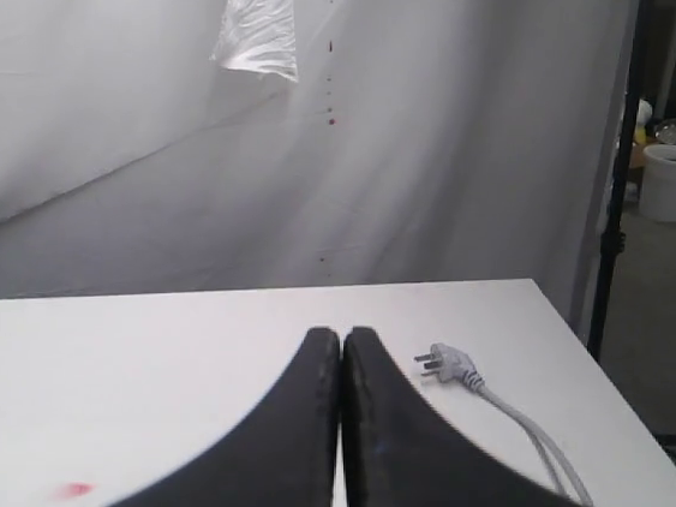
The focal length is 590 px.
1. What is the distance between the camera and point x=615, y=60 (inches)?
36.0 in
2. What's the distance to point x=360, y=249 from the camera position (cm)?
102.6 cm
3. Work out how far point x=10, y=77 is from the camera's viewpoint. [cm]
82.5 cm
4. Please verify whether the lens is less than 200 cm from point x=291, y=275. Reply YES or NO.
YES
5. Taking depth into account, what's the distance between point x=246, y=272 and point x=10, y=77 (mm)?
457 mm
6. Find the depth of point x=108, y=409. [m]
0.539 m
